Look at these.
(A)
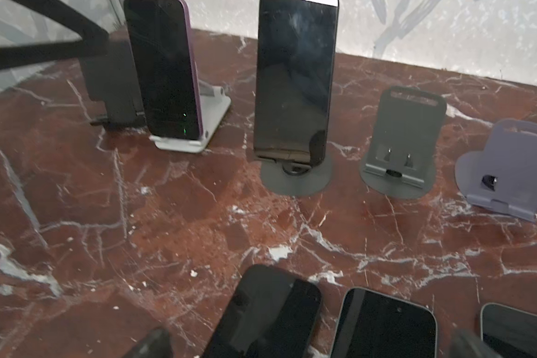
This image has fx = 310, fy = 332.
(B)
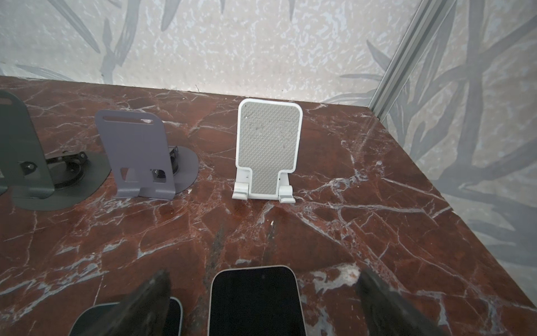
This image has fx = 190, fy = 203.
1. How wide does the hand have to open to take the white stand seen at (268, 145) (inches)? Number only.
2.6
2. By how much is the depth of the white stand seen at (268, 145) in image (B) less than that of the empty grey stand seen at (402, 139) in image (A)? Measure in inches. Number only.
3.8
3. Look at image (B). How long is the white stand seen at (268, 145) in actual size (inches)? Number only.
3.9
